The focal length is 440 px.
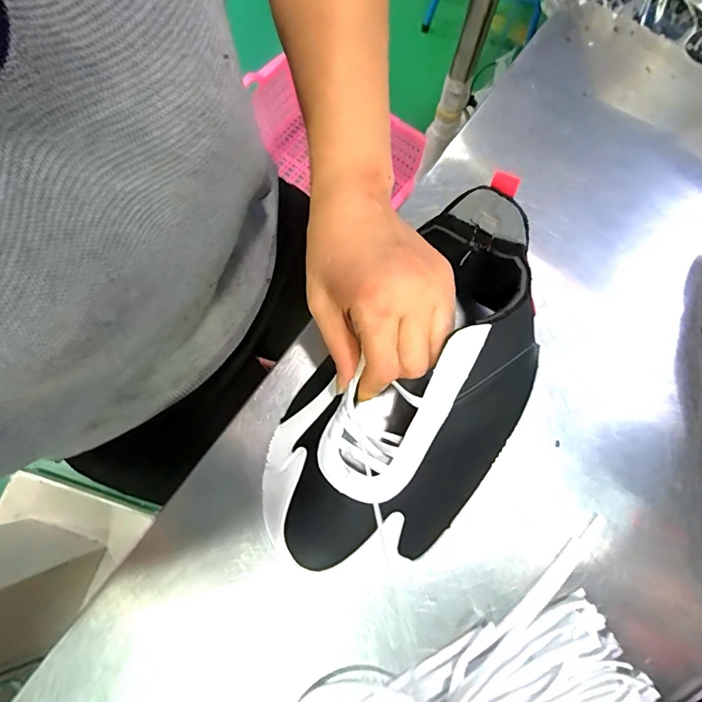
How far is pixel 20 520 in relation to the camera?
0.972 meters

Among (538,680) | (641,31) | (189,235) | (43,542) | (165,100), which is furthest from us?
(43,542)

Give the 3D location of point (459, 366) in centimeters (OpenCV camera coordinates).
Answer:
(6.1, 0.8, 25.1)

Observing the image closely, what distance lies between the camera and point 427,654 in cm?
29.2

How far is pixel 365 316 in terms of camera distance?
232 millimetres

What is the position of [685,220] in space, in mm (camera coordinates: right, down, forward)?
(285, -112, 372)

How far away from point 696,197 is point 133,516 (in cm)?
114.8

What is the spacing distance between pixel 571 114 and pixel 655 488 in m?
0.322

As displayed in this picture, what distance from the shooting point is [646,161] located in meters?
0.385

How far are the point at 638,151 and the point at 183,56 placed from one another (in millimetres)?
399

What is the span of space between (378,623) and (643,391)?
0.856ft

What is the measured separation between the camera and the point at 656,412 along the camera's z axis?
1.108ft

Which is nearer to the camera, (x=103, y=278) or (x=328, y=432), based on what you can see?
(x=103, y=278)

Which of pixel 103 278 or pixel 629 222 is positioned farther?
pixel 629 222

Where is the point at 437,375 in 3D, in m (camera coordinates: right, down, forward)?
(0.049, 0.013, 0.250)

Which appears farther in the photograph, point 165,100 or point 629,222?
point 629,222

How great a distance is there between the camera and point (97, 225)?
17.3 centimetres

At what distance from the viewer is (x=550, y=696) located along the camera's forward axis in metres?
0.273

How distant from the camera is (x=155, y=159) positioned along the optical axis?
0.173 meters

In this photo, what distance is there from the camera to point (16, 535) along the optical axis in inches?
37.25

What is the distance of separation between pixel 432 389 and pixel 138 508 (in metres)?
0.994

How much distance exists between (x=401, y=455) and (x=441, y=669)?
144mm

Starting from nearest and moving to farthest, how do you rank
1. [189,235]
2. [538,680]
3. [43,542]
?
[189,235], [538,680], [43,542]
